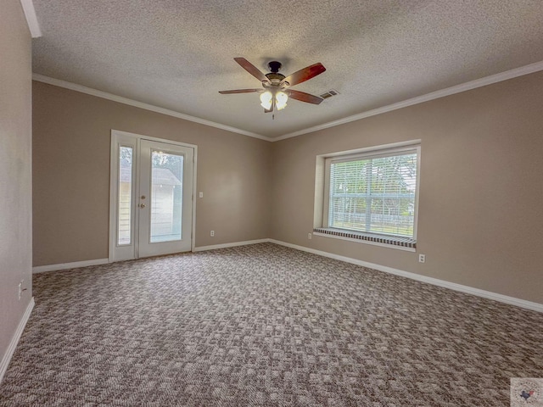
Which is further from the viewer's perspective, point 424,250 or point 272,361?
point 424,250

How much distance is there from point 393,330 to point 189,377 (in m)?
1.71

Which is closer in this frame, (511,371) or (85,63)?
(511,371)

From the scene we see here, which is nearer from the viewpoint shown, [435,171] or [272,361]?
[272,361]

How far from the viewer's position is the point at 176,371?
5.08 ft

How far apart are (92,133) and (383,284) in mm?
4785

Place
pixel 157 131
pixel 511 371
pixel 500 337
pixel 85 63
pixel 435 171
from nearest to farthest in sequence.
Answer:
pixel 511 371 < pixel 500 337 < pixel 85 63 < pixel 435 171 < pixel 157 131

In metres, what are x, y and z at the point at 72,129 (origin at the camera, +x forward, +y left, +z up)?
(3.46, 2.89, 1.08)

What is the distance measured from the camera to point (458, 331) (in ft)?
6.94

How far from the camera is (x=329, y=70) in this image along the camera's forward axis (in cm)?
280

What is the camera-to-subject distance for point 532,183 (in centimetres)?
263

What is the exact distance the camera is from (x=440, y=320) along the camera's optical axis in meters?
2.32

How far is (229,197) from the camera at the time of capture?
17.5 ft

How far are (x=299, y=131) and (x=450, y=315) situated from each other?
4.15 meters

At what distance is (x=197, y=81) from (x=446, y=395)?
3845mm

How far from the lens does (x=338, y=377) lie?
154cm

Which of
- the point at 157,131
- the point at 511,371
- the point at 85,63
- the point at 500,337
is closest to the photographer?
the point at 511,371

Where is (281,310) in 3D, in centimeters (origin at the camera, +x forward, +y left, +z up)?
(243, -10, -110)

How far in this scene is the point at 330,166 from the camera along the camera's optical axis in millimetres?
5012

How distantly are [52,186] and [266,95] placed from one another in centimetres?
322

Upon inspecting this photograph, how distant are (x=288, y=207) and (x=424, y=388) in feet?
14.1

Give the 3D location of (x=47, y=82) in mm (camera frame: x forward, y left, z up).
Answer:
(3250, 3052, 1651)

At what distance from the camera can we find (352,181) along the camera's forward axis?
462 cm
